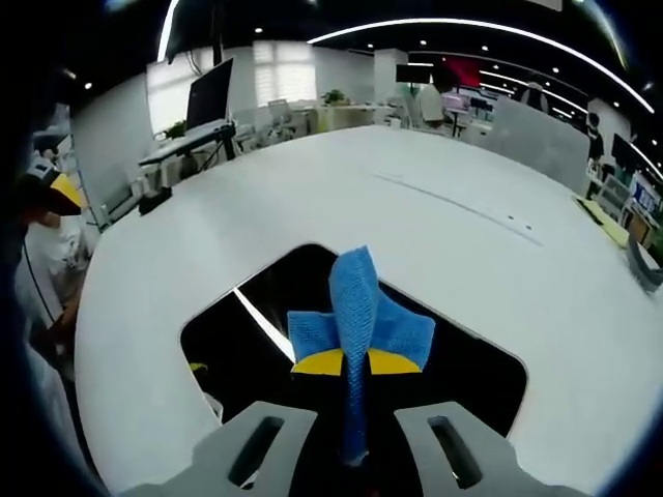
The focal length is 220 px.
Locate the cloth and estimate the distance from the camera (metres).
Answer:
(358, 316), 0.116 metres

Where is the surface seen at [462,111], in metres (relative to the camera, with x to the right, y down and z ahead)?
(1.452, -1.783, 2.005)

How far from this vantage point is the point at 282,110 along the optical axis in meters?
3.185

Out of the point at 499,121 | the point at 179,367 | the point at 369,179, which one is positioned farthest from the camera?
the point at 499,121

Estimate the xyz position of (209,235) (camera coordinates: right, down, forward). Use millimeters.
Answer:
(-178, -24, 245)

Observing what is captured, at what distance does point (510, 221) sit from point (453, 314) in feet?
0.702

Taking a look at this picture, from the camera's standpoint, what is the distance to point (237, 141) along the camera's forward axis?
319.3 centimetres

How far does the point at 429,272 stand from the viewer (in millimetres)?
186

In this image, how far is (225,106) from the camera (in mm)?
469

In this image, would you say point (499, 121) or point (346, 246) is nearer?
point (346, 246)

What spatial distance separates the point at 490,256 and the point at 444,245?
5.5 cm

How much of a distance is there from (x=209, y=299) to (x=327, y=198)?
20.5 cm

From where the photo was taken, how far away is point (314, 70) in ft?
12.441

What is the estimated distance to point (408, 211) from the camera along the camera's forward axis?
0.880 ft

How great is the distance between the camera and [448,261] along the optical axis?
0.646ft

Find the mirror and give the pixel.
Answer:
(259, 342)

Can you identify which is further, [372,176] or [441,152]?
[441,152]

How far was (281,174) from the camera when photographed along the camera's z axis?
1.286ft

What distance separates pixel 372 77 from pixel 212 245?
6.826 metres
